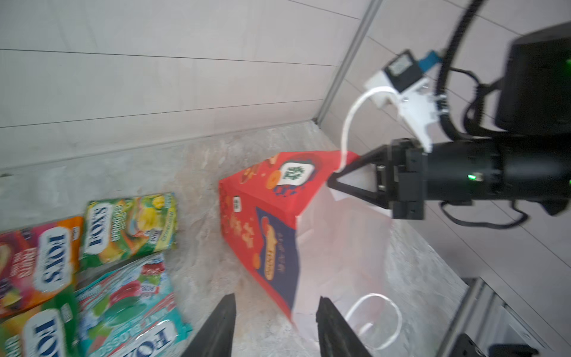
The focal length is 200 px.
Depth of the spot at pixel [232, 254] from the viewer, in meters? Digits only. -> 0.409
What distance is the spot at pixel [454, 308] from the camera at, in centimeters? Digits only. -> 49.9
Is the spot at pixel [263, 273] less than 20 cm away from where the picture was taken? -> no
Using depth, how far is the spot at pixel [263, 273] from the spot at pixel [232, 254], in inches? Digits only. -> 6.9
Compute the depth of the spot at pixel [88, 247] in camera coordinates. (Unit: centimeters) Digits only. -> 31.9
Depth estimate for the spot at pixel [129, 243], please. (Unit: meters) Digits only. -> 0.334
